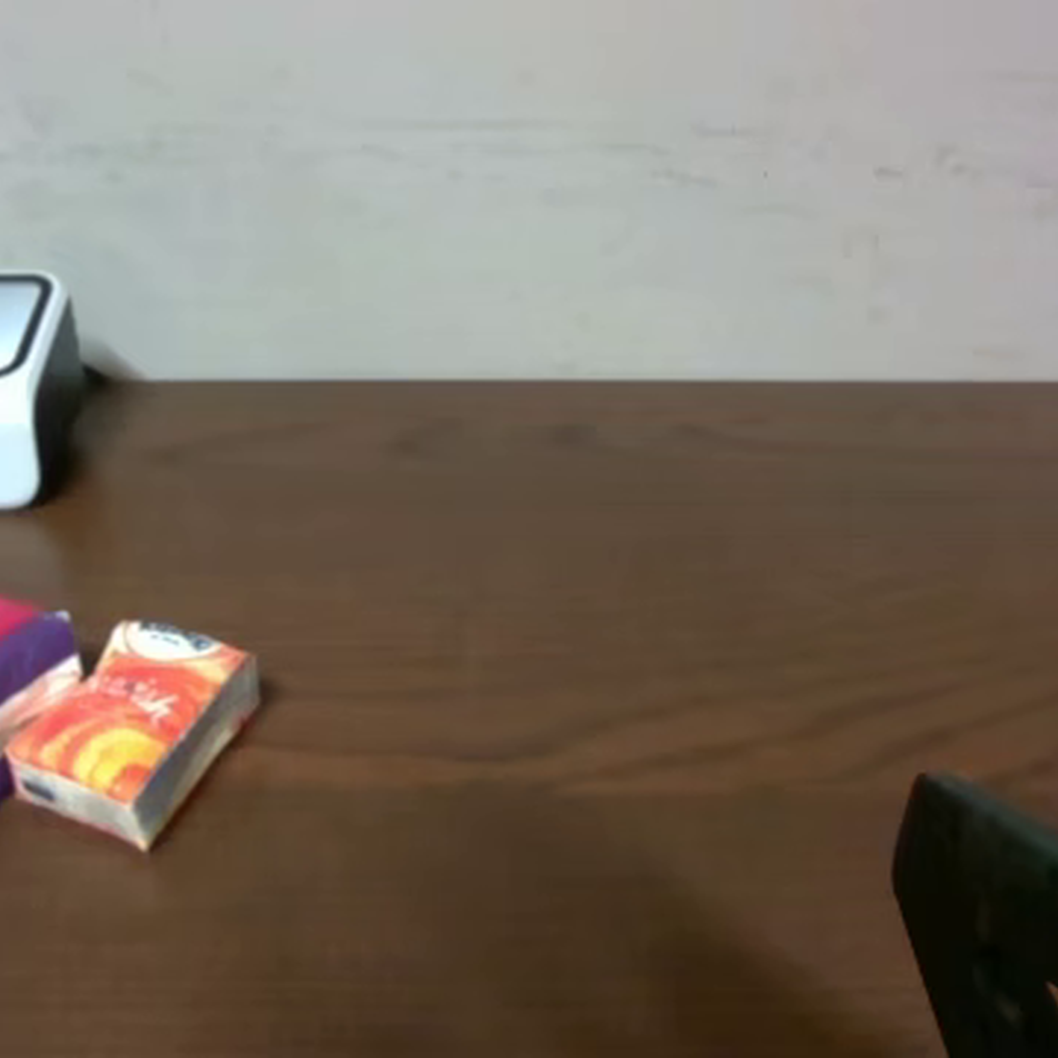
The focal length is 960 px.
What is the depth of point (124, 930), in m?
0.269
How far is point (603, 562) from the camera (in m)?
0.424
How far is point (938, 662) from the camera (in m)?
0.364
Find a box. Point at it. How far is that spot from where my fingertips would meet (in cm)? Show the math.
Where the fingertips would meet: at (398, 875), depth: about 9.5 cm
Box: at (110, 759), depth: about 29.1 cm
Ahead = object depth - fingertip depth = 29.1 - 9.5 = 19.6 cm
Right of the fingertips: about -8.8 cm
Down from the fingertips: about 3.7 cm
Total distance = sqrt(ahead^2 + right^2 + down^2) = sqrt(19.6^2 + (-8.8)^2 + 3.7^2) = 21.8 cm
